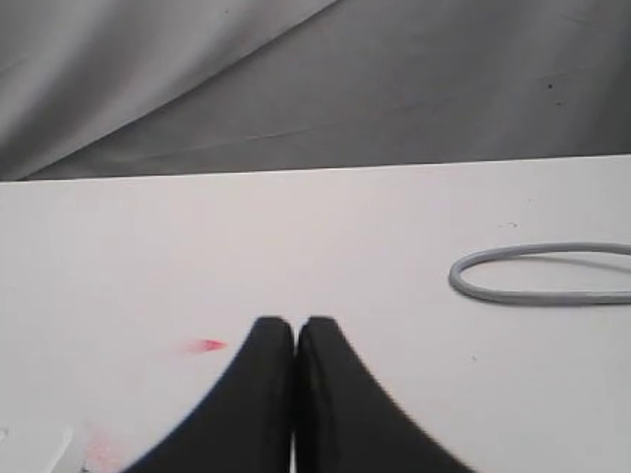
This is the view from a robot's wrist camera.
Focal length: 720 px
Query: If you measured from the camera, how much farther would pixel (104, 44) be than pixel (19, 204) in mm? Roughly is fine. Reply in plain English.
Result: The extra depth of pixel (104, 44) over pixel (19, 204) is 376 mm.
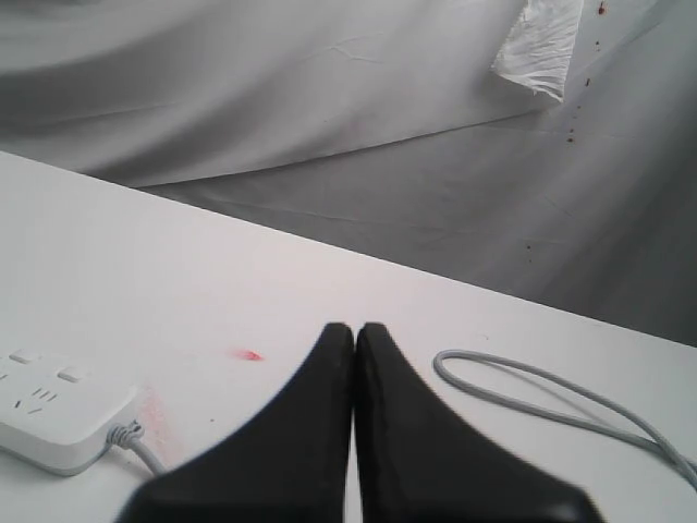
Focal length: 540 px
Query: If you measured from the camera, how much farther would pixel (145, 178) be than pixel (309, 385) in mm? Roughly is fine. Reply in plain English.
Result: The extra depth of pixel (145, 178) over pixel (309, 385) is 1161 mm.
